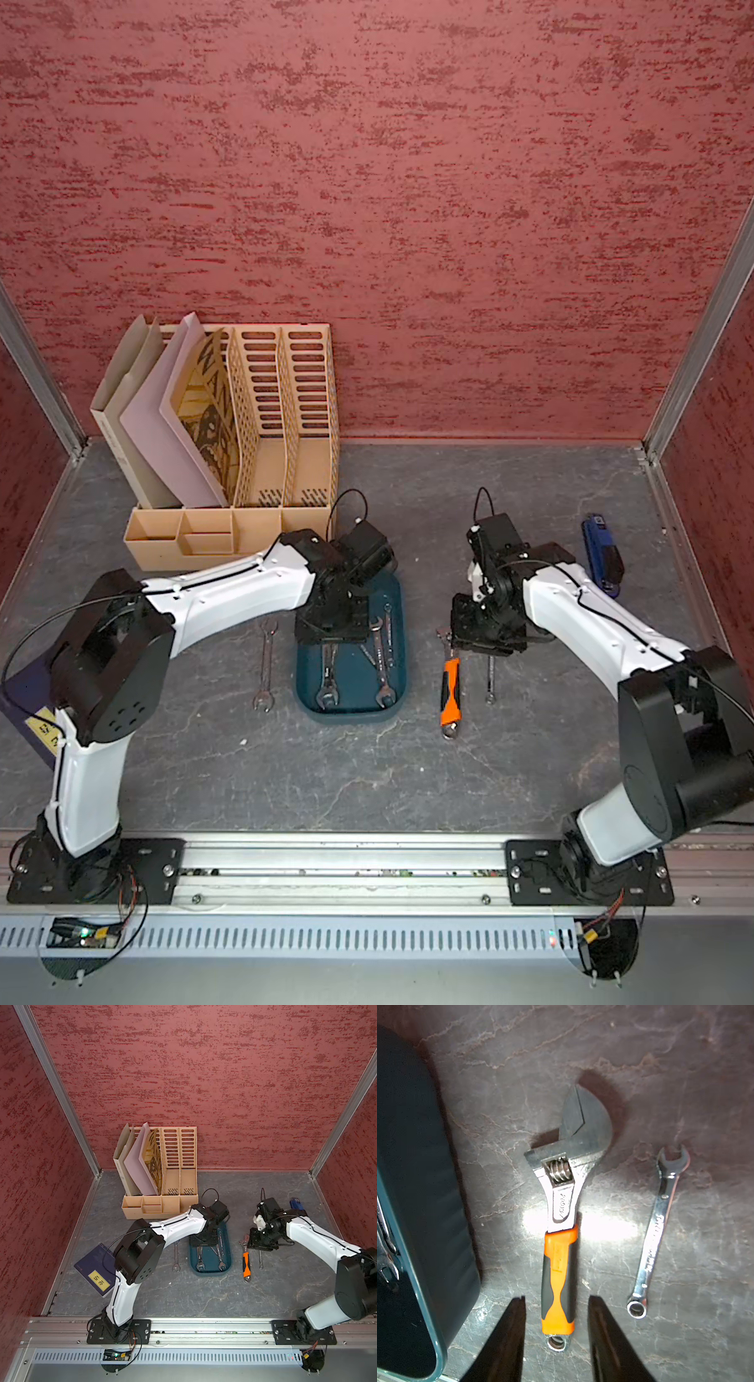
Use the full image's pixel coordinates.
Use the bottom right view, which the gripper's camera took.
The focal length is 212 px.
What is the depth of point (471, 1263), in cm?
17.8
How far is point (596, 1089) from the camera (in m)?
0.124
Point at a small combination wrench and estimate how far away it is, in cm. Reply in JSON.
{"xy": [656, 1230], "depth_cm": 13.7}
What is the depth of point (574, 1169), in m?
0.130
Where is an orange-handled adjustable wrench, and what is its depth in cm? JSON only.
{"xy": [559, 1214], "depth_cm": 14.5}
